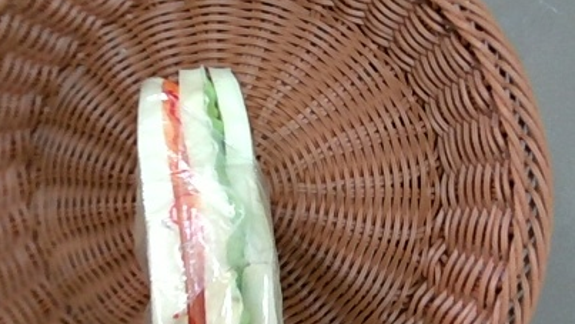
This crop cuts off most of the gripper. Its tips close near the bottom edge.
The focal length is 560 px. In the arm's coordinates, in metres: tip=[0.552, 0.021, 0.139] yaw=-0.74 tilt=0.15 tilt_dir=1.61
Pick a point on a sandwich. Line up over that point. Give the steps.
Sandwich: at (204, 243)
Spot straight below the gripper: (215, 277)
Gap right in the image ≈ -0.006 m
Gap up in the image ≈ 0.009 m
Image right, in the arm's axes = (cos(yaw), sin(yaw)) = (cos(-0.74), sin(-0.74)) = (0.738, -0.674)
Image up, in the arm's axes = (-sin(yaw), cos(yaw)) = (0.674, 0.738)
Move = gap right · image right + gap up · image up = -0.006 · (0.738, -0.674) + 0.009 · (0.674, 0.738) = (0.002, 0.011) m
Goal = tip + move = (0.552, 0.021) + (0.002, 0.011) = (0.554, 0.032) m
Length of the move = √(0.002² + 0.011²) = 0.011 m
Already lined up (within 0.02 m)? 0.011 < 0.02, so yes
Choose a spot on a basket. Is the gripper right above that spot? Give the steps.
Basket: at (407, 100)
Spot straight below the gripper: (215, 277)
Gap right in the image ≈ 0.086 m
Gap up in the image ≈ 0.062 m
Image right, in the arm's axes = (cos(yaw), sin(yaw)) = (cos(-0.74), sin(-0.74)) = (0.738, -0.674)
Image up, in the arm's axes = (-sin(yaw), cos(yaw)) = (0.674, 0.738)
Move = gap right · image right + gap up · image up = 0.086 · (0.738, -0.674) + 0.062 · (0.674, 0.738) = (0.105, -0.012) m
Goal = tip + move = (0.552, 0.021) + (0.105, -0.012) = (0.657, 0.009) m
Length of the move = √(0.105² + (-0.012)²) = 0.106 m
Lined up (within 0.02 m)? 0.106 ≥ 0.02, so no
